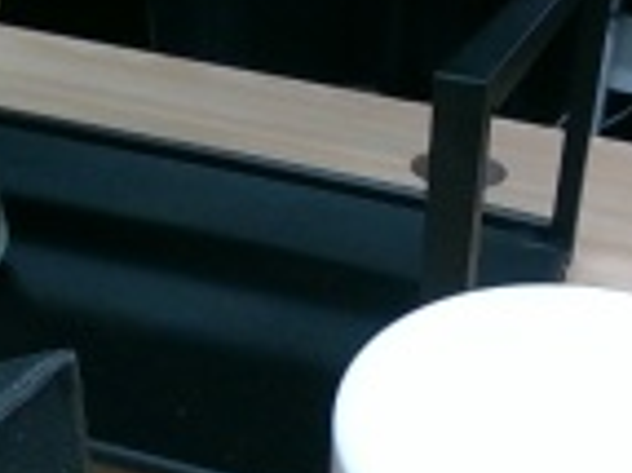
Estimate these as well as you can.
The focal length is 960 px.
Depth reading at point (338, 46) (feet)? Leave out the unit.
7.3

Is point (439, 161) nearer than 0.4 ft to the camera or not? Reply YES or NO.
NO

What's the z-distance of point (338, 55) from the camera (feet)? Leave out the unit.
7.4

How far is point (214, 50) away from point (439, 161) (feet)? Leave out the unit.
5.1

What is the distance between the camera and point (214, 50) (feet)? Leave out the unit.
5.6

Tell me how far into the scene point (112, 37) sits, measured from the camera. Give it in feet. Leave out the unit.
5.3

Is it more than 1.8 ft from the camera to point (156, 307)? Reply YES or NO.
NO

